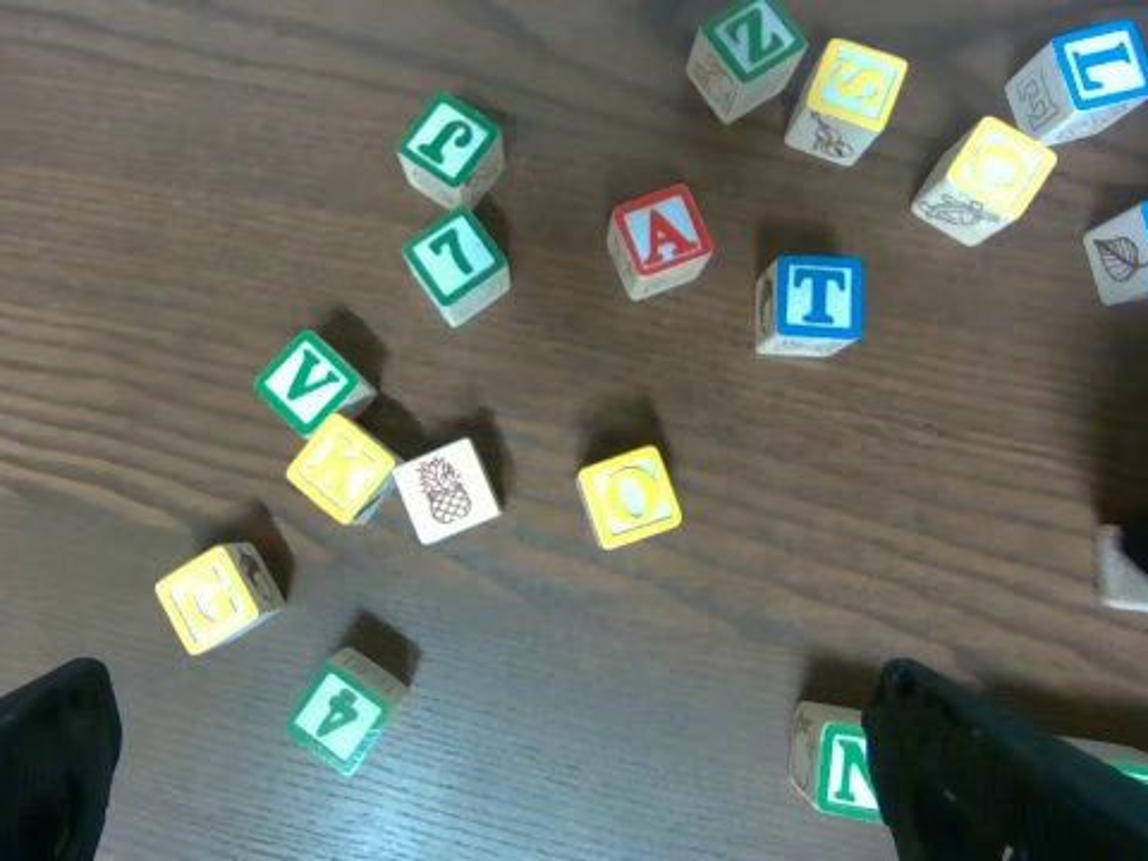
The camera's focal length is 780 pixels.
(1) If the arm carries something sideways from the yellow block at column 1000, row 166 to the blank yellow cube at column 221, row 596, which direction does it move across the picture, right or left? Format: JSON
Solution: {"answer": "left"}
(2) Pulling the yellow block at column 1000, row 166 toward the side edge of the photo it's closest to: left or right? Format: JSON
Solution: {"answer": "right"}
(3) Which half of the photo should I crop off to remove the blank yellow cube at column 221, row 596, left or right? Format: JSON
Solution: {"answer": "left"}
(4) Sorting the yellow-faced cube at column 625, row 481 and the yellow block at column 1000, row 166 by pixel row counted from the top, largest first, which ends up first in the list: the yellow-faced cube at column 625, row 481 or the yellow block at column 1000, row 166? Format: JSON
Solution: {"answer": "the yellow-faced cube"}
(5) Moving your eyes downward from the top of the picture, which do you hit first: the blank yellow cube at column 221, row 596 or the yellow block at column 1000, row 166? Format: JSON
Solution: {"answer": "the yellow block"}
